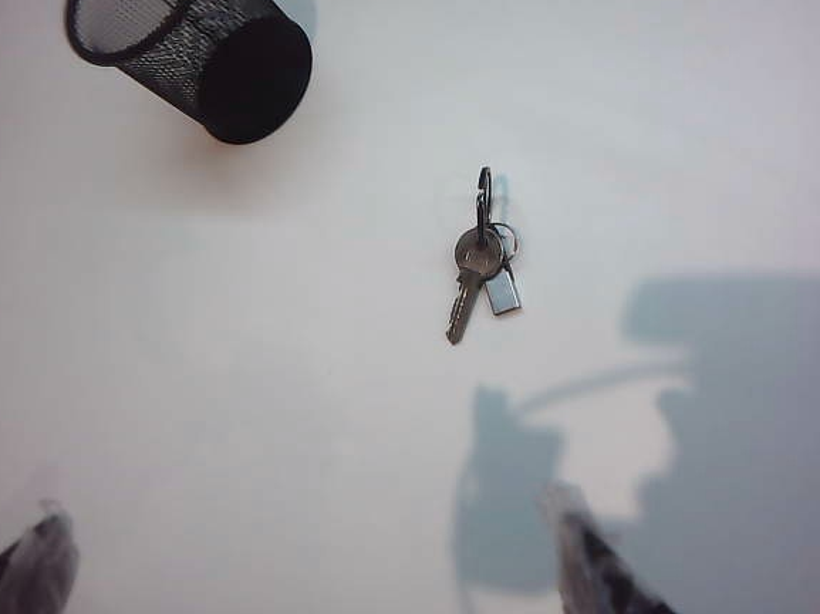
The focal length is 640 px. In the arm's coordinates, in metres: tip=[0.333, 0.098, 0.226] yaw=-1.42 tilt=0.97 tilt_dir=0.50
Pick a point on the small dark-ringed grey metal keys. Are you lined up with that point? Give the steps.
Small dark-ringed grey metal keys: at (481, 262)
Going straight down, the gripper lands at: (570, 512)
Offset right in the image ≈ -0.029 m
Offset up in the image ≈ 0.104 m
Image right, in the arm's axes = (cos(yaw), sin(yaw)) = (cos(-1.42), sin(-1.42)) = (0.150, -0.989)
Image up, in the arm's axes = (-sin(yaw), cos(yaw)) = (0.989, 0.150)
Move = offset right × image right + offset up × image up = -0.029 × (0.150, -0.989) + 0.104 × (0.989, 0.150) = (0.099, 0.044) m
New position = tip + move = (0.333, 0.098) + (0.099, 0.044) = (0.432, 0.142) m
Distance to move = √(0.099² + 0.044²) = 0.108 m
Lined up (within 0.02 m)? 0.108 ≥ 0.02, so no
